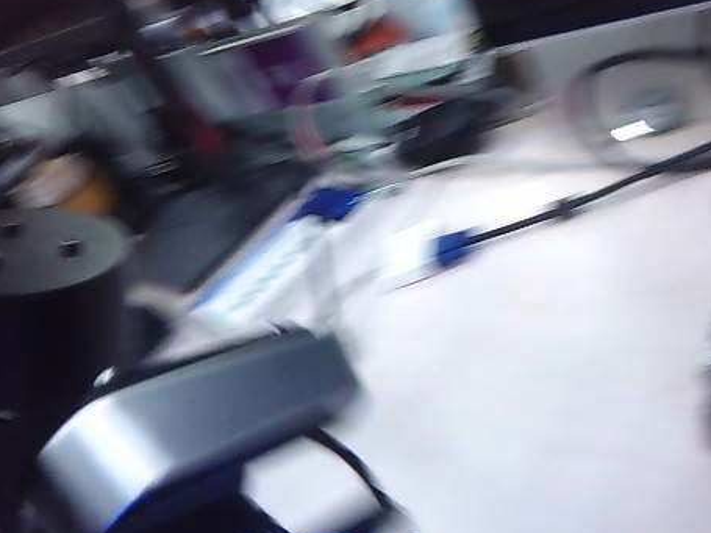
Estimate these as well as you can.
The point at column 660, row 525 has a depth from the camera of 32.3 centimetres.
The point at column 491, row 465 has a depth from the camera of 39.9 centimetres.
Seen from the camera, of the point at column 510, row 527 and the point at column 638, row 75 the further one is the point at column 638, row 75.
